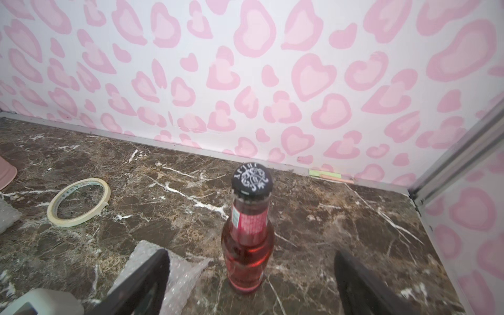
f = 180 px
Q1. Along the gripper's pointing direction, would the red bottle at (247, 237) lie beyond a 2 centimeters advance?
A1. Yes.

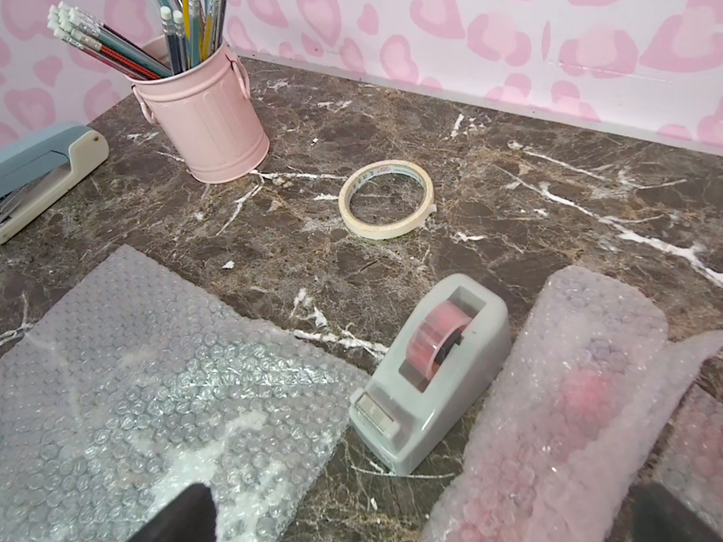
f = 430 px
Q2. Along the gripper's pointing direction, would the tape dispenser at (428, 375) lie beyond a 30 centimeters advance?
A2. No.

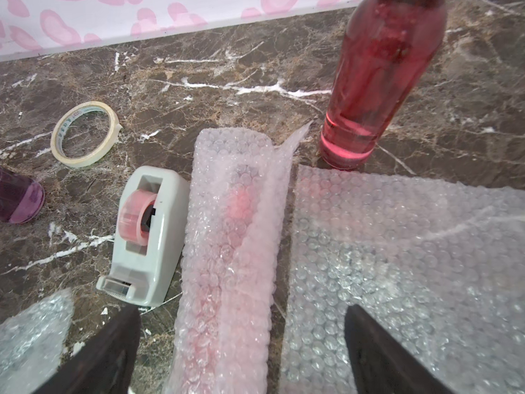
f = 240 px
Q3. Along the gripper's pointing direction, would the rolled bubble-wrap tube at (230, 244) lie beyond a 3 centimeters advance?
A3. Yes.

